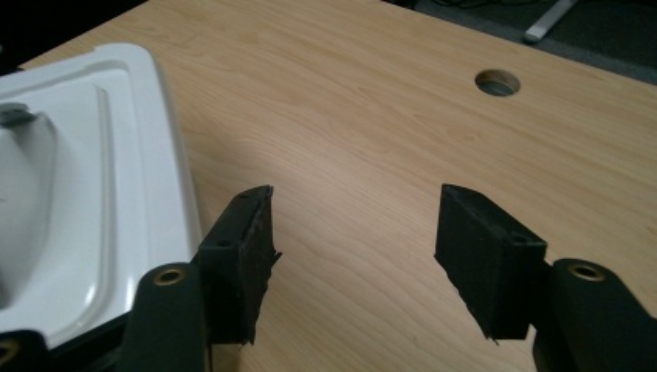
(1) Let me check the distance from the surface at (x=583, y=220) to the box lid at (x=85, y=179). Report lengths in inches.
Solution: 14.2 inches
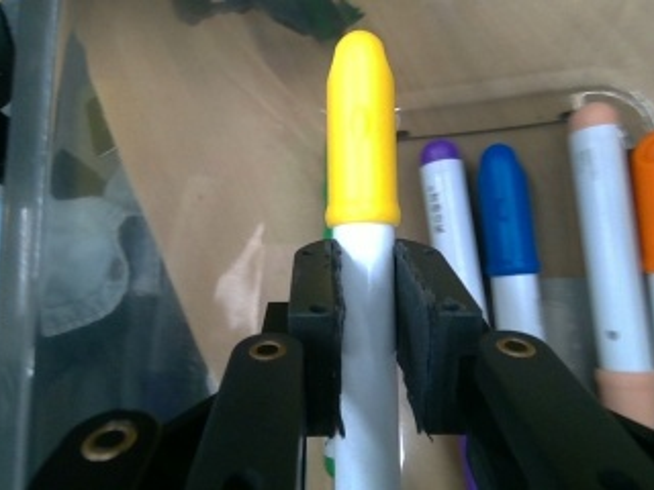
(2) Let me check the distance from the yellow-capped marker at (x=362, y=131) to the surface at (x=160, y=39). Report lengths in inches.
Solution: 7.0 inches
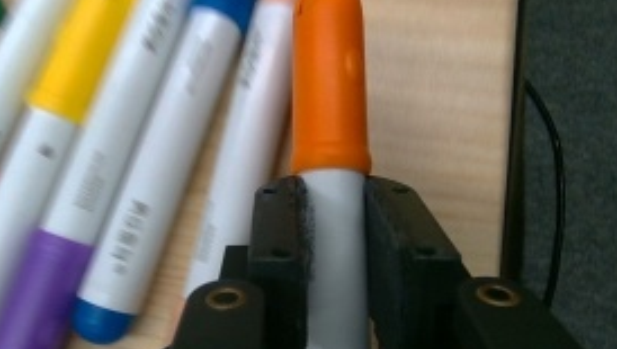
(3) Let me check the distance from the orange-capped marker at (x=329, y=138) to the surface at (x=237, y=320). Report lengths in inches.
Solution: 1.6 inches
